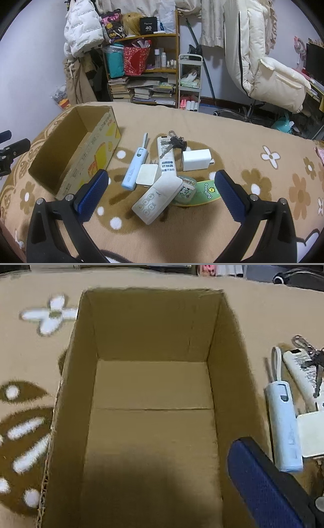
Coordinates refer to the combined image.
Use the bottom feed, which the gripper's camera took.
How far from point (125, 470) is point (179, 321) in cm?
16.2

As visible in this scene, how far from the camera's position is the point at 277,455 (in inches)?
12.02

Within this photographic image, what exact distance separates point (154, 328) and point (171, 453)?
0.436 ft

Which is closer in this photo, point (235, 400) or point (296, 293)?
point (235, 400)

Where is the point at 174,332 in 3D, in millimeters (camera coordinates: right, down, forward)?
(15, -70, 331)

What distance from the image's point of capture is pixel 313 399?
0.350m

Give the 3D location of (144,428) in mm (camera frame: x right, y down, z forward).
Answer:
(-18, 34, 324)

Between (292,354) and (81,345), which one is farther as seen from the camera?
(292,354)

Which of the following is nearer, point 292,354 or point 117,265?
point 292,354

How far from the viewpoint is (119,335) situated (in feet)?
1.098

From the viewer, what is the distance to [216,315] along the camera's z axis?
1.021 feet

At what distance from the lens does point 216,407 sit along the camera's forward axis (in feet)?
1.084

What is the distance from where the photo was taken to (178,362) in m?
0.377

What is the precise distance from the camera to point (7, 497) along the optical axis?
266 mm

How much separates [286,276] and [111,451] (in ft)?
4.009

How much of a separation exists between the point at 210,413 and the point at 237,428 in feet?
0.263

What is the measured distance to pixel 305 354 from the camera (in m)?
0.393
